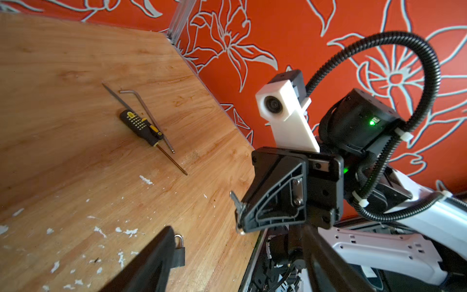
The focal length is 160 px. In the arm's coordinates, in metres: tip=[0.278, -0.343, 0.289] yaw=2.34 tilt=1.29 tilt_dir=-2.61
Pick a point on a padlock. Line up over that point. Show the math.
Padlock: at (179, 253)
Spot straight below the gripper: (124, 277)
Gap right in the picture ≈ 0.075 m
Gap up in the picture ≈ 0.034 m
Picture right, in the arm's axes = (cos(yaw), sin(yaw)) = (cos(2.34), sin(2.34)) = (-0.696, 0.718)
Picture up, in the arm's axes = (-sin(yaw), cos(yaw)) = (-0.718, -0.696)
Move = gap right × picture right + gap up × picture up = 0.075 × (-0.696, 0.718) + 0.034 × (-0.718, -0.696) = (-0.077, 0.030) m
New position = tip + move = (0.278, -0.343) + (-0.077, 0.030) = (0.201, -0.313) m
Distance to move = √((-0.077)² + 0.030²) = 0.083 m
Lined up to begin with (within 0.02 m)? 0.083 ≥ 0.02, so no
